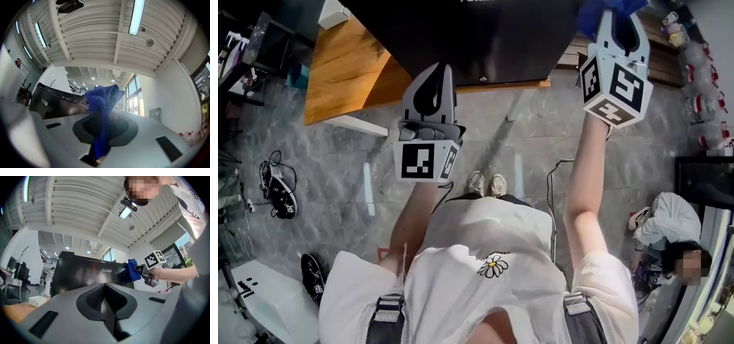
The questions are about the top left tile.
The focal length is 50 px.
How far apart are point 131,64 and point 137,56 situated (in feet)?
1.20

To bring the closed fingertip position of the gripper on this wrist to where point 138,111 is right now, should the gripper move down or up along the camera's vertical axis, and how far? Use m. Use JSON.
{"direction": "down", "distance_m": 1.898}

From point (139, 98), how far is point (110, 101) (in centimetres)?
420.2

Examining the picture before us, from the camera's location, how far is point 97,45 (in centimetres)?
137.3

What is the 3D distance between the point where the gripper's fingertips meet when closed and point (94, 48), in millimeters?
1908

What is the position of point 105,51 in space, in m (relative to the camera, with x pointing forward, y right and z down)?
(1.523, -0.031, -1.129)

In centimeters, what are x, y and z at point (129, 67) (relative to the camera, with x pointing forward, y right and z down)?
(168.4, 83.7, -64.4)

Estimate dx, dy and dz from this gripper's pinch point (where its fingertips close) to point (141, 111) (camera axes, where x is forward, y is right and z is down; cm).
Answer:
(265.0, 237.7, 181.4)

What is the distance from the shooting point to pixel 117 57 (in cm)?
166.2

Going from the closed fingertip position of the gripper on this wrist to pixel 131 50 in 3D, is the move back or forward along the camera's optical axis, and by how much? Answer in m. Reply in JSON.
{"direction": "forward", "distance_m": 1.221}

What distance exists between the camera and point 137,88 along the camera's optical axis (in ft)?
12.57

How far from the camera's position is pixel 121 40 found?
1.13 meters

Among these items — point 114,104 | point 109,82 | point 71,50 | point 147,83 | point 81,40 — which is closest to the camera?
point 114,104

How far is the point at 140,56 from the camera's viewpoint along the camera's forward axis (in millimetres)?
1432

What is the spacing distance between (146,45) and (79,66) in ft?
8.38

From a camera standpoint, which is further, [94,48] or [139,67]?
[139,67]

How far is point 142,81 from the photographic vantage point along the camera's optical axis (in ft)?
9.13

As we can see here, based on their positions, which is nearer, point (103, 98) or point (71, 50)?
point (103, 98)

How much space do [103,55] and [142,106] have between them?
3729 millimetres

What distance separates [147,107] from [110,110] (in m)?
3.03

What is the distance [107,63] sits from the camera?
5.624ft

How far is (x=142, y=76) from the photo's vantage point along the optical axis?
109.43 inches

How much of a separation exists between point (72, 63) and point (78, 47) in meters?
0.71

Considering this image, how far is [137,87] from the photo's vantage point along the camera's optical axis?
12.562ft

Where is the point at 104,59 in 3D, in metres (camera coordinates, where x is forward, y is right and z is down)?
(1.782, -0.097, -0.958)

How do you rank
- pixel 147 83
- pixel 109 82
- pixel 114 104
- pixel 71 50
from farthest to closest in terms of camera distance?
1. pixel 109 82
2. pixel 147 83
3. pixel 71 50
4. pixel 114 104

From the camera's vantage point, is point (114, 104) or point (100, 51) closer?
point (114, 104)
